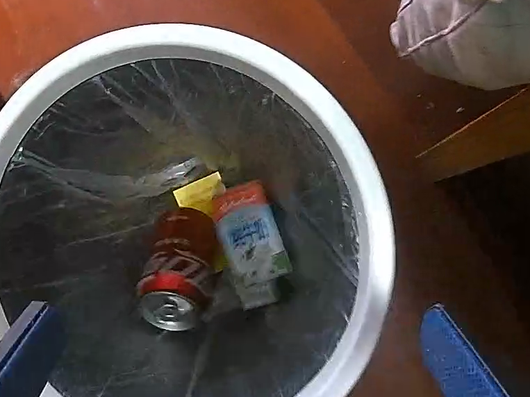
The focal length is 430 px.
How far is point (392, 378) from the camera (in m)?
0.449
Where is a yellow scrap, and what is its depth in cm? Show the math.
Location: (201, 191)
Opposite edges: (181, 207), (225, 188)
Apparent span = √((225 − 181)² + (207 − 188)²) = 48 px
Physical span ≈ 5.1 cm
Depth = focal length × physical span / apparent span = 430 × 5.1 / 48 = 45.7 cm
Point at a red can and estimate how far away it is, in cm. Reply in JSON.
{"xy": [180, 267], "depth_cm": 35.8}
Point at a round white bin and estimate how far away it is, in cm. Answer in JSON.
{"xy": [374, 267], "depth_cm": 20.0}
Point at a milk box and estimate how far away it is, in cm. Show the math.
Location: (253, 243)
Opposite edges: (224, 254), (281, 236)
Apparent span = √((281 − 224)² + (254 − 236)²) = 60 px
Physical span ≈ 5.9 cm
Depth = focal length × physical span / apparent span = 430 × 5.9 / 60 = 42.3 cm
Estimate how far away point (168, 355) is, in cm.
32.5
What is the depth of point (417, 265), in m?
0.459
